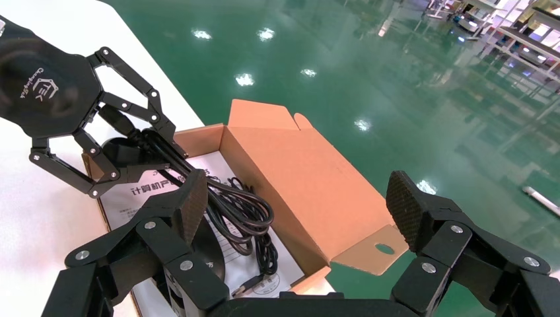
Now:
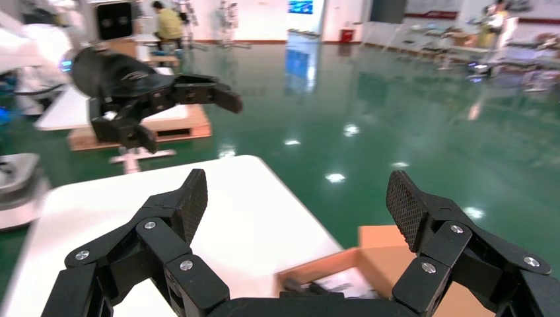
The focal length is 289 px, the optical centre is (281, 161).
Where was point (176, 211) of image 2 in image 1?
on the gripper
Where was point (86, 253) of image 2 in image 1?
on the gripper
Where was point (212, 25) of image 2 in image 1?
out of view
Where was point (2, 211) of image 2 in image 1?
out of view
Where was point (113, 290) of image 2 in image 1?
on the gripper
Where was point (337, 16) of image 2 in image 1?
out of view
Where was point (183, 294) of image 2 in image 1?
on the gripper
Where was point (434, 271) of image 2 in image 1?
on the gripper
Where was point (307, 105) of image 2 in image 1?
out of view
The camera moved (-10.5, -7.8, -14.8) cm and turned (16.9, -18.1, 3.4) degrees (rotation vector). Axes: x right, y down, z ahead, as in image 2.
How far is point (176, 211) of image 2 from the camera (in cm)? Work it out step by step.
Match in image 1: it moves with the camera, so can't triangulate
Depth by eye ≈ 11.0 cm
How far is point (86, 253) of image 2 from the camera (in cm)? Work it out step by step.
Match in image 1: it moves with the camera, so can't triangulate
Depth by eye ≈ 8.9 cm
